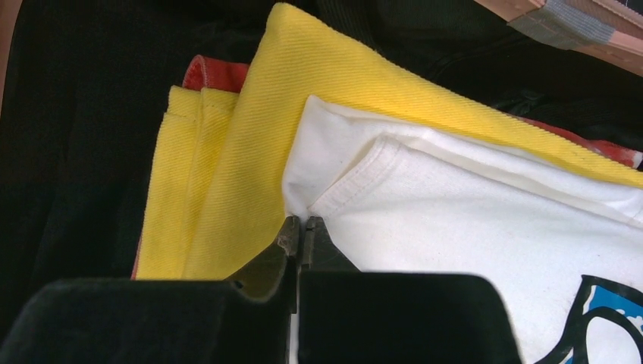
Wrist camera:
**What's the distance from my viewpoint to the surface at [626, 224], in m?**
0.169 m, roughly.

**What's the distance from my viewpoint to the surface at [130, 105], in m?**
0.158 m, roughly.

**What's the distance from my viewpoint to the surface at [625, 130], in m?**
0.199 m, roughly.

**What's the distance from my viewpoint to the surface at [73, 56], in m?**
0.128 m, roughly.

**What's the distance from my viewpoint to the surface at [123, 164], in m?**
0.166 m, roughly.

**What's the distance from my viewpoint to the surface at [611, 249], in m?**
0.170 m, roughly.

